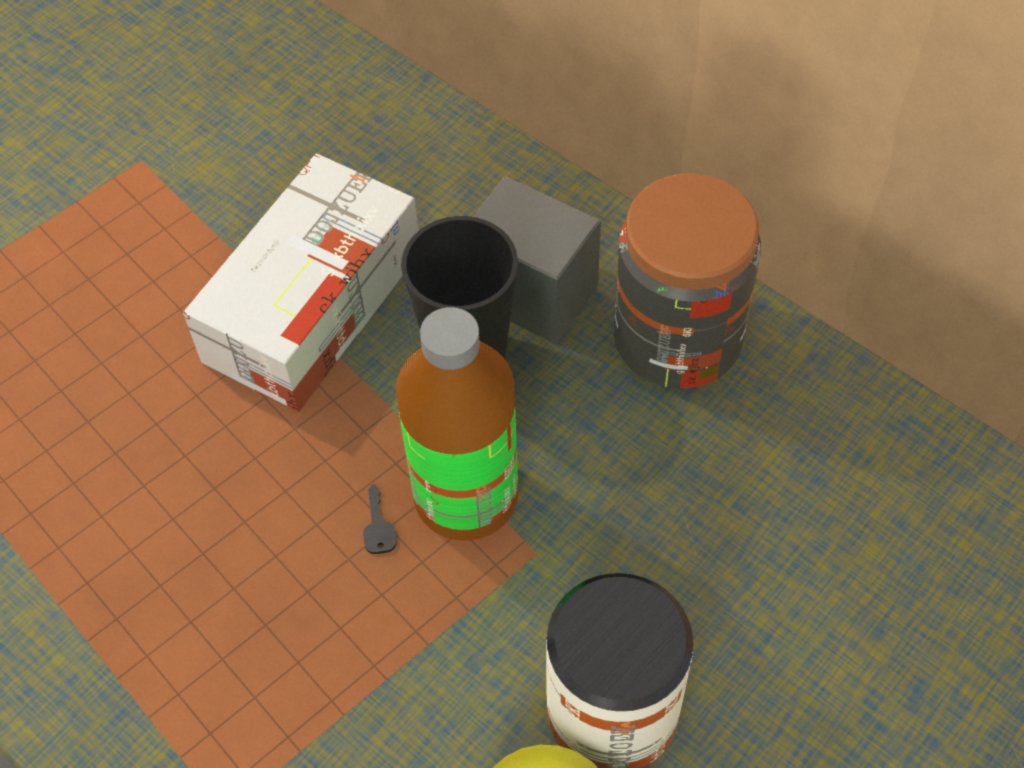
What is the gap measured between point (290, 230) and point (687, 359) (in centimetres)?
26.5

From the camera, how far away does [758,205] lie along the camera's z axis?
1250 millimetres

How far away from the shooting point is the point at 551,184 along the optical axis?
1.048m

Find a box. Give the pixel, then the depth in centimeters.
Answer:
(303,282), 93.5 centimeters

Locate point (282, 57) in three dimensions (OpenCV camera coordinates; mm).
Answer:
(-171, -243, 1118)

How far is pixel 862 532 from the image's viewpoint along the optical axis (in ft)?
2.960

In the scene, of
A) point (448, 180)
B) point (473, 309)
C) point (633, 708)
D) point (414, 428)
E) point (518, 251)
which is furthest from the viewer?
point (448, 180)

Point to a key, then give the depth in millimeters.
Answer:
(378, 527), 907 millimeters

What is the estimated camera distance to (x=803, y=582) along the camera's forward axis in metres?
0.886

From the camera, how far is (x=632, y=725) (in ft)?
2.484

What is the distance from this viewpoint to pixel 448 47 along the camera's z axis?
4.628ft

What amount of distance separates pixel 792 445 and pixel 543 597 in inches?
7.32

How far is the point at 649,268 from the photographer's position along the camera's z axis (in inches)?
34.07

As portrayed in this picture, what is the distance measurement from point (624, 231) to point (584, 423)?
129mm

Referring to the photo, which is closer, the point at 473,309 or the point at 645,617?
the point at 645,617

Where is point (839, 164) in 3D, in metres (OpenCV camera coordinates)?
(0.250, -0.167, 1.144)

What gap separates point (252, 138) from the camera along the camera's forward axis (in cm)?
107.6

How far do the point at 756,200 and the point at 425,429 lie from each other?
54.1 cm

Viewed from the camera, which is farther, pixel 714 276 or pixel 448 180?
pixel 448 180
